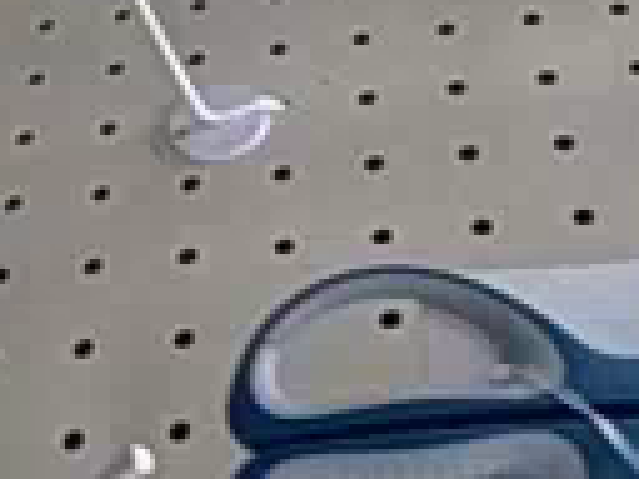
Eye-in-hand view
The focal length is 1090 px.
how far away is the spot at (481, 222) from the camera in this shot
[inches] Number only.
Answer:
12.6
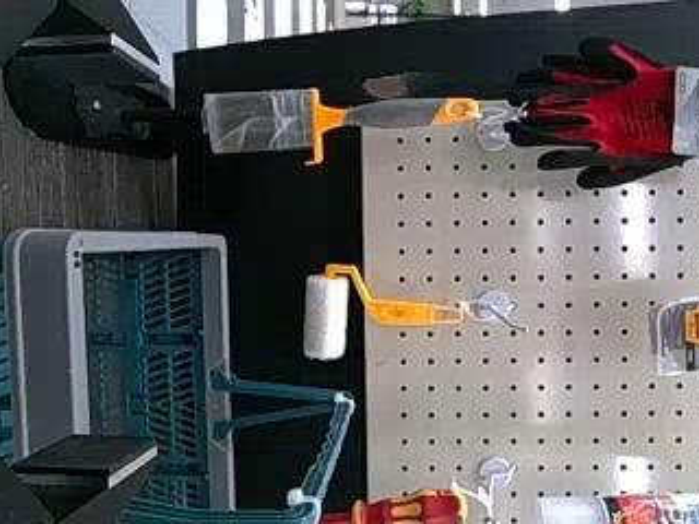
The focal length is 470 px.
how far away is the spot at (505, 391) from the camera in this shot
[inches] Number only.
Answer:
19.2
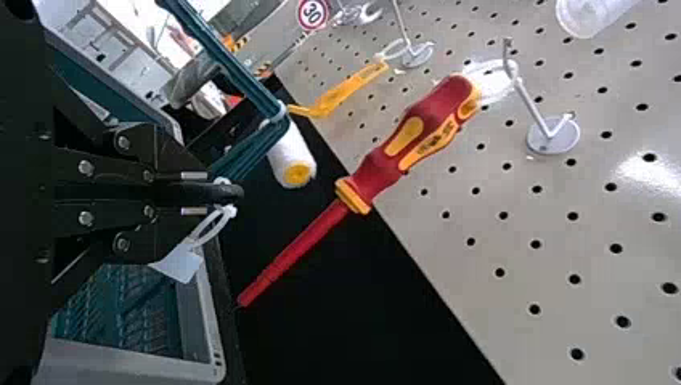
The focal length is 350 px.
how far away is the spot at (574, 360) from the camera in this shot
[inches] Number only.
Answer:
7.3
